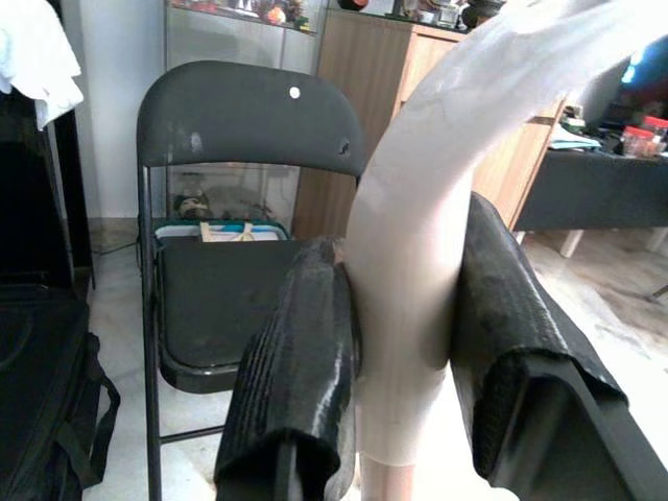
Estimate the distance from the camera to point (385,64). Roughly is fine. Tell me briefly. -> Close to 1012mm.
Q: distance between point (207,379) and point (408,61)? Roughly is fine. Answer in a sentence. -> They're about 775mm apart.
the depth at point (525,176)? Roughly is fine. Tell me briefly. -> Estimated at 1277mm.
